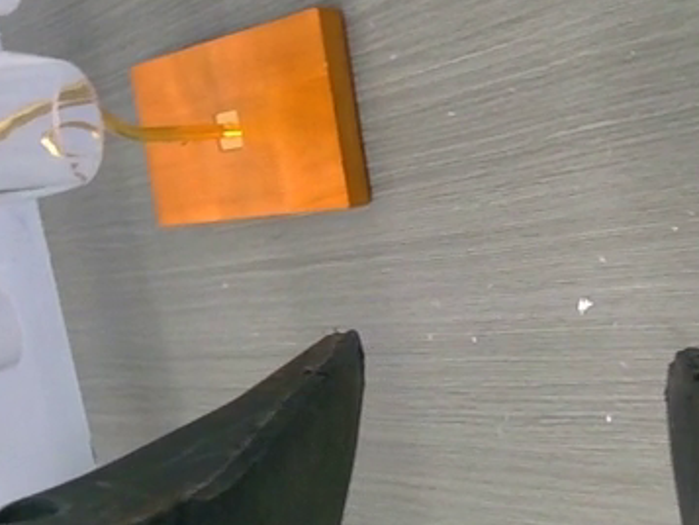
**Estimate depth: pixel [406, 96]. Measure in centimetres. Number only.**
49.9

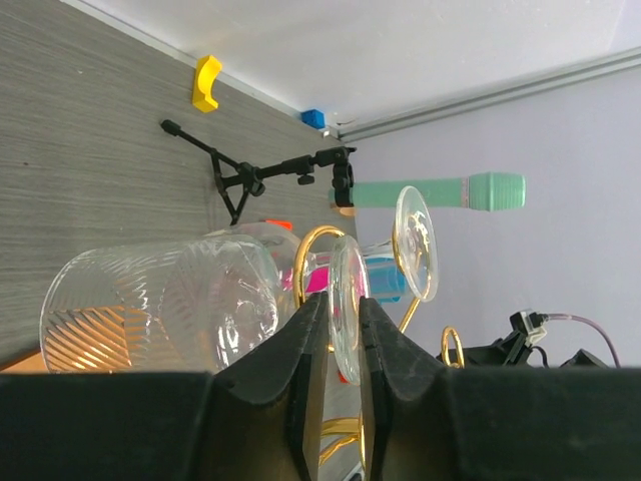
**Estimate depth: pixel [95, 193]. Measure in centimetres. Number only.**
46.3

